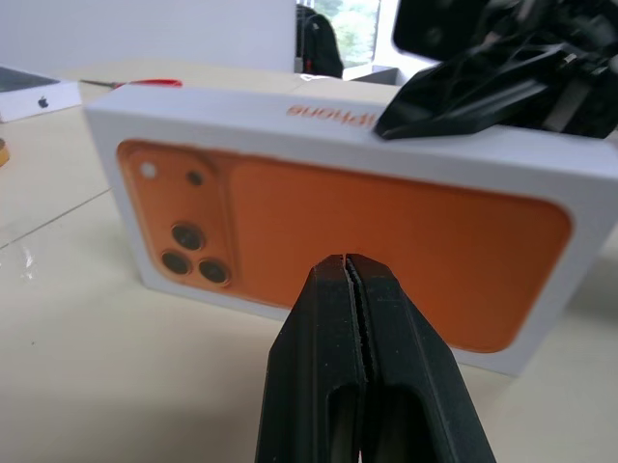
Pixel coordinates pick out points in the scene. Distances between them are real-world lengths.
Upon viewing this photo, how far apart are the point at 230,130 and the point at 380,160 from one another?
2.00 inches

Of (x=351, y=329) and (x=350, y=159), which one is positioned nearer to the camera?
(x=351, y=329)

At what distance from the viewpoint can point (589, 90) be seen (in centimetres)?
12.7

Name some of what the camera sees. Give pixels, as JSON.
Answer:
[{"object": "lid", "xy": [319, 217]}]

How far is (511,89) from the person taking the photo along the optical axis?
12.1 centimetres

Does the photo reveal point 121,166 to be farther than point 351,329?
Yes

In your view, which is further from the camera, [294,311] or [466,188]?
[466,188]

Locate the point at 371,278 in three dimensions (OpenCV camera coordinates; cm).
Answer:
(1.2, 0.9, 7.4)

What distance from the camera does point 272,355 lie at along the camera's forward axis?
2.65 inches

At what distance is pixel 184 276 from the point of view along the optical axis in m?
0.177

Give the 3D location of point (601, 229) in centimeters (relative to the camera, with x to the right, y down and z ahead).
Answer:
(8.5, -0.1, 10.9)

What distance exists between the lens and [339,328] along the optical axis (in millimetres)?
63

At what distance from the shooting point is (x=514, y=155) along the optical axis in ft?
0.355

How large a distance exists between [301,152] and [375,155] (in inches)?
0.94

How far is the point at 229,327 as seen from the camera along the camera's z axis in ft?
0.562

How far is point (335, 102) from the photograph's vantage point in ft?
0.461

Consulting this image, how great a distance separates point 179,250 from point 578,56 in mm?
168
